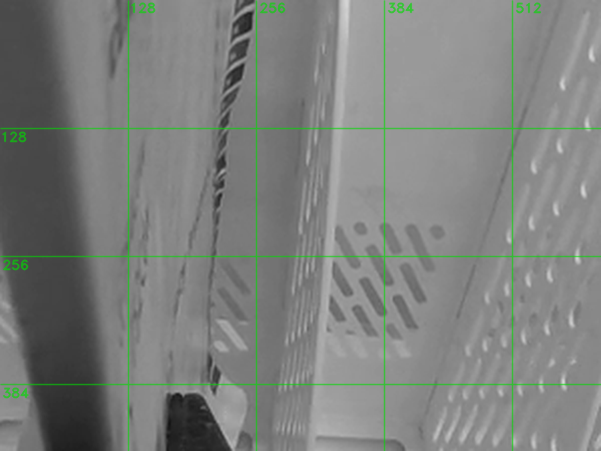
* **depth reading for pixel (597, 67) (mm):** 248
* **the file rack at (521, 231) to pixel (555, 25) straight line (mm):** 72
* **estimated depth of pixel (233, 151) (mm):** 297
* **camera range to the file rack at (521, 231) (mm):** 301
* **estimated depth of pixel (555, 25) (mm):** 272
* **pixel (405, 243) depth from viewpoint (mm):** 339
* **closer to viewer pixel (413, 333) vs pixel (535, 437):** pixel (535, 437)
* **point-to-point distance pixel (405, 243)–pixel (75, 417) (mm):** 287
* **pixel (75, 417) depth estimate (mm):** 59
